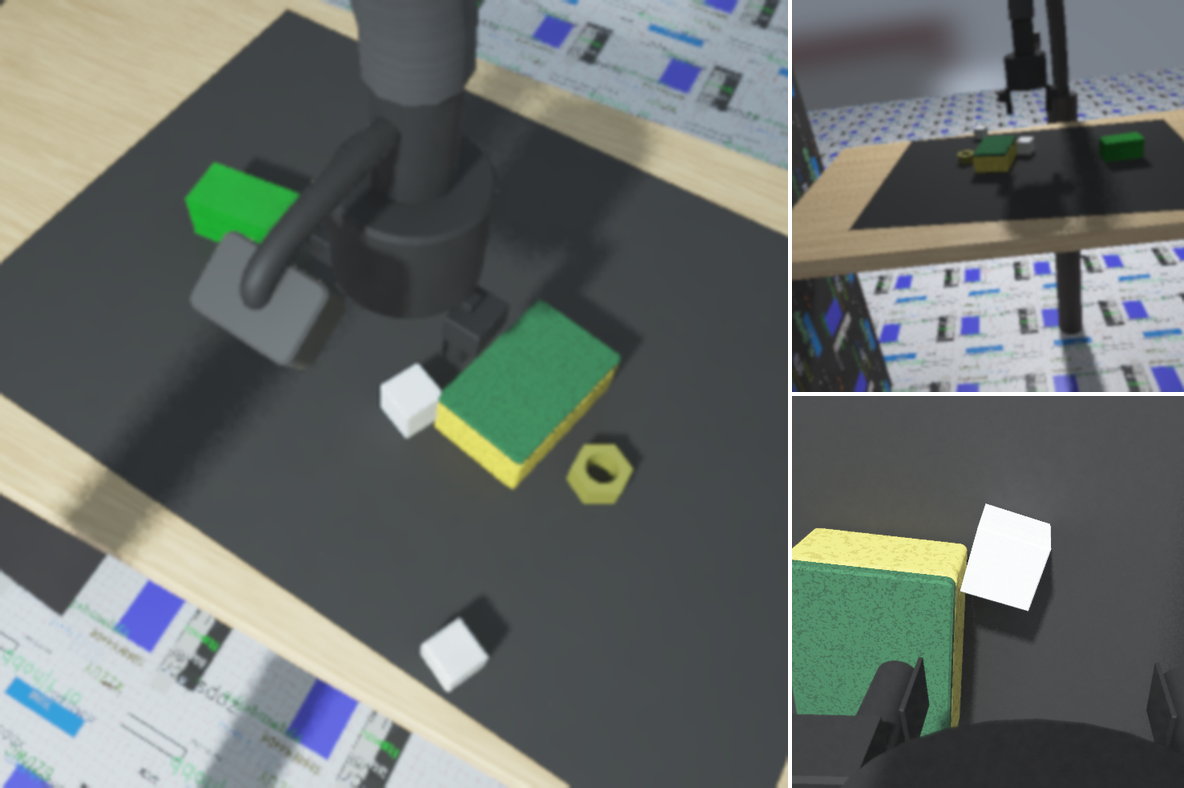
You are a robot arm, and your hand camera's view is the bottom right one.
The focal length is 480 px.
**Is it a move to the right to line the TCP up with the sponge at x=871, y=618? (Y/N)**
N

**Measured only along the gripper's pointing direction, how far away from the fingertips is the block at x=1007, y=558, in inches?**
2.3 inches ahead.

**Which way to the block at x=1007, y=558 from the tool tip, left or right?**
That's left.

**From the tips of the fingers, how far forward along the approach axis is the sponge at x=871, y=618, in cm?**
About 4.7 centimetres.

